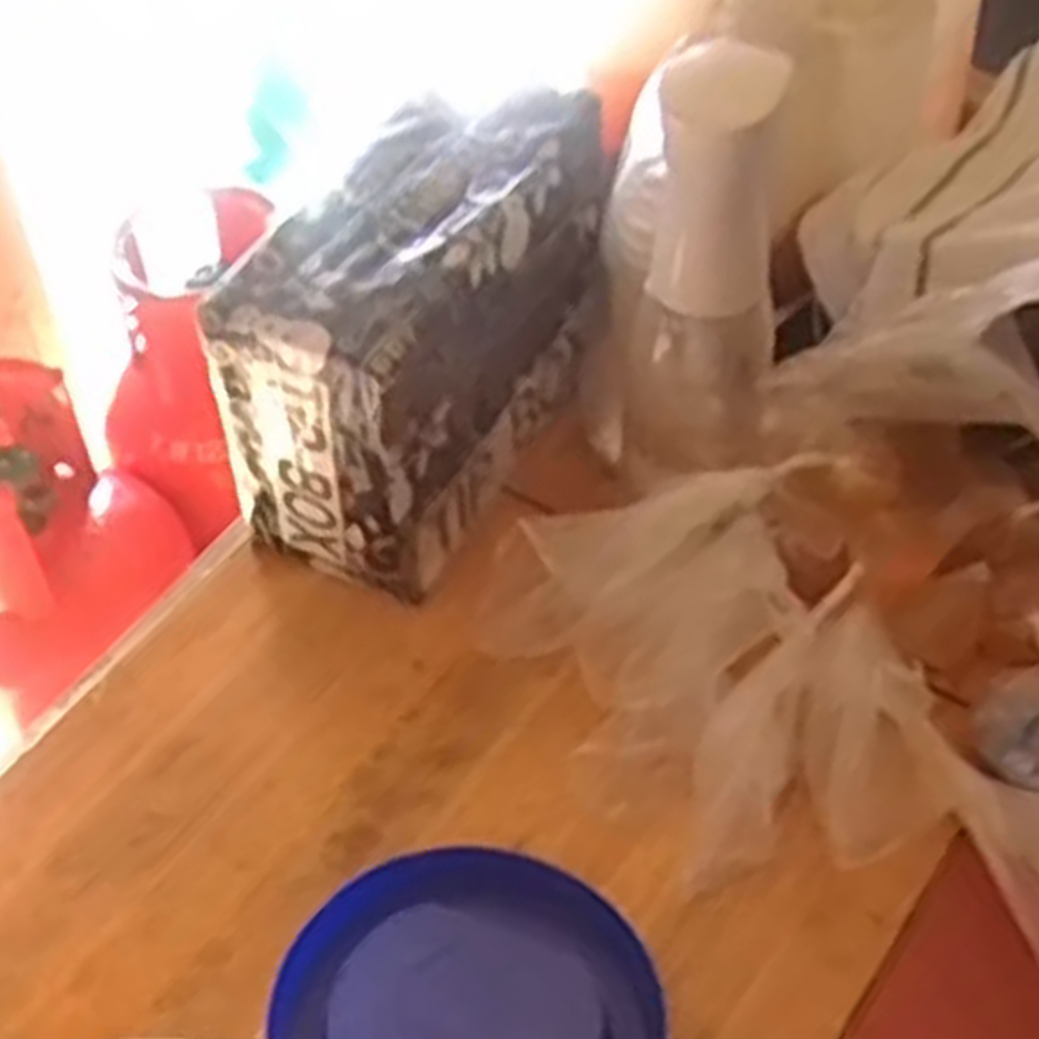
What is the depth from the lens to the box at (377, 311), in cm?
78.2
